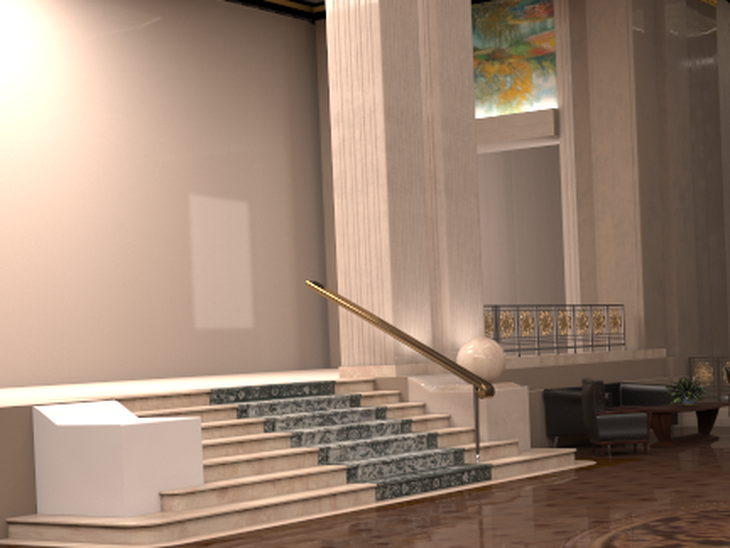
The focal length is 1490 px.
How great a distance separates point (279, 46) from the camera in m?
23.1

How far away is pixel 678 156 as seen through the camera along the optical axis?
20695 mm

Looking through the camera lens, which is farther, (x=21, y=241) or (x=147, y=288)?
(x=147, y=288)

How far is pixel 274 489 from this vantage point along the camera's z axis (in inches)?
466

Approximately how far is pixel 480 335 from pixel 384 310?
1.69 meters

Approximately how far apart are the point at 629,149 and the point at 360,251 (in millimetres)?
5945

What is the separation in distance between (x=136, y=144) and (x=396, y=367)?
6.77m

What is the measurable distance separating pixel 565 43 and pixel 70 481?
41.4 feet

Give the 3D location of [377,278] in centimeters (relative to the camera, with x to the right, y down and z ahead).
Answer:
(14, 5, 1550)

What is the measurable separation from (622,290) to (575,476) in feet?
22.2

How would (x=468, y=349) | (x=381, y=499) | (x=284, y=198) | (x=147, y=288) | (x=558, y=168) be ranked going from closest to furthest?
(x=381, y=499) → (x=468, y=349) → (x=147, y=288) → (x=284, y=198) → (x=558, y=168)

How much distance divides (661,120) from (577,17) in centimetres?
206

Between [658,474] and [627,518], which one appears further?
[658,474]

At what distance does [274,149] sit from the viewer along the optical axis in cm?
2281

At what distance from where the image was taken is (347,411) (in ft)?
46.1

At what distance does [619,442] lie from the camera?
15.7 meters

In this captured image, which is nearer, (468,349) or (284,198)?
(468,349)

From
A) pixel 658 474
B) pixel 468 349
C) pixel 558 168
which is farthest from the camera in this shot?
pixel 558 168

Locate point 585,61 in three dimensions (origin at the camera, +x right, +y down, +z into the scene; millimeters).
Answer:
(3165, -3033, 21352)

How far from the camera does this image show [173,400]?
13154mm

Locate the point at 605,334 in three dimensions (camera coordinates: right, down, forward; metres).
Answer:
(3.17, 0.79, 19.43)

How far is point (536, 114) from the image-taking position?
21717mm

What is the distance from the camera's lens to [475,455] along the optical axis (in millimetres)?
14159
